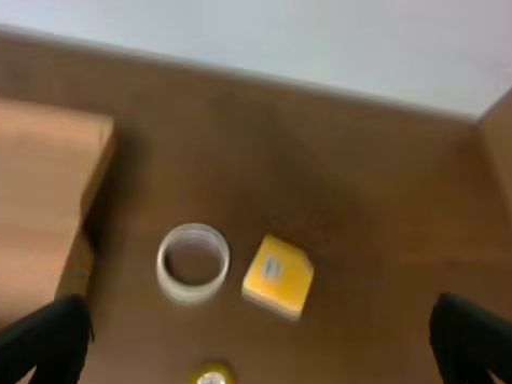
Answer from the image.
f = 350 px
Turn this photo 90° to the right: does the tape roll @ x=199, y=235 end up below or above the yellow notepad?
=> above
If someone behind the camera can't find the tape roll, should I say check to the right or left of the yellow notepad?
=> left
